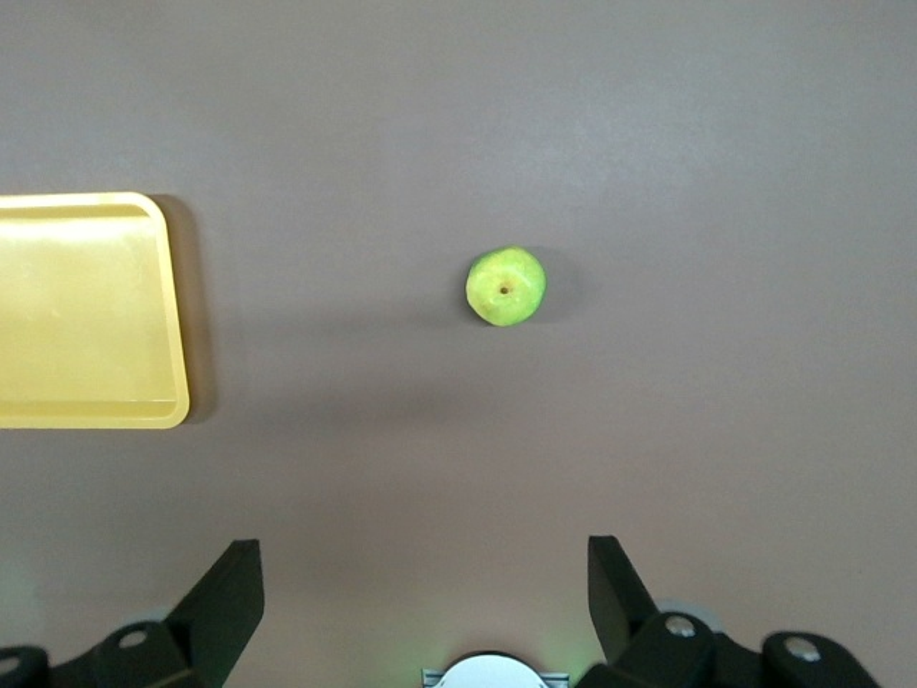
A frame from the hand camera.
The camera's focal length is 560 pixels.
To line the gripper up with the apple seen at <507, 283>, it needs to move 5.7 cm to the right.
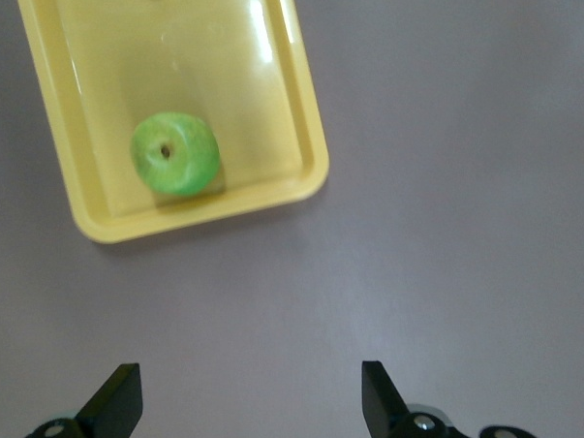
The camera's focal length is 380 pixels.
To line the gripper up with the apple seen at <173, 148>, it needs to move 7.6 cm to the left.
